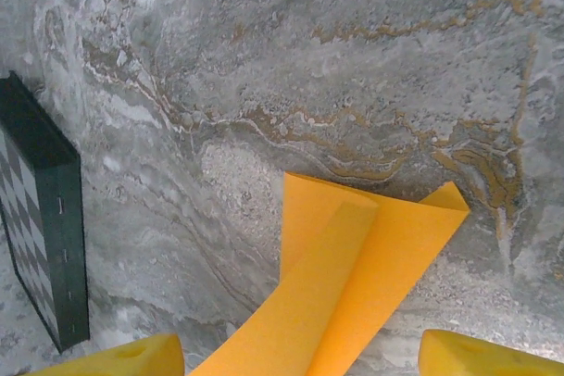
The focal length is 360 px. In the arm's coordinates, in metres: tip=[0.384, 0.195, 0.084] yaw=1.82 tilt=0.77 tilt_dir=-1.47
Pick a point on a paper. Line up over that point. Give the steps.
Paper: pixel (358, 248)
Where the gripper would land: (405, 272)
Gap right in the image ≈ -0.016 m
Gap up in the image ≈ 0.007 m
Image right, in the arm's axes = (cos(yaw), sin(yaw)) = (cos(1.82), sin(1.82)) = (-0.247, 0.969)
Image up, in the arm's axes = (-sin(yaw), cos(yaw)) = (-0.969, -0.247)
Move = gap right · image right + gap up · image up = -0.016 · (-0.247, 0.969) + 0.007 · (-0.969, -0.247) = (-0.003, -0.017) m
New position = tip + move = (0.384, 0.195) + (-0.003, -0.017) = (0.381, 0.178) m
Length of the move = √((-0.003)² + (-0.017)²) = 0.017 m
Lined up already (within 0.02 m)? 0.017 < 0.02, so yes
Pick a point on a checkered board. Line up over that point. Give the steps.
Checkered board: pixel (40, 163)
Where the gripper would land: (405, 272)
Gap right in the image ≈ -0.348 m
Gap up in the image ≈ 0.002 m
Image right, in the arm's axes = (cos(yaw), sin(yaw)) = (cos(1.82), sin(1.82)) = (-0.247, 0.969)
Image up, in the arm's axes = (-sin(yaw), cos(yaw)) = (-0.969, -0.247)
Move = gap right · image right + gap up · image up = -0.348 · (-0.247, 0.969) + 0.002 · (-0.969, -0.247) = (0.084, -0.338) m
New position = tip + move = (0.384, 0.195) + (0.084, -0.338) = (0.468, -0.143) m
Length of the move = √(0.084² + (-0.338)²) = 0.348 m
Lined up already (within 0.02 m)? 0.348 ≥ 0.02, so no
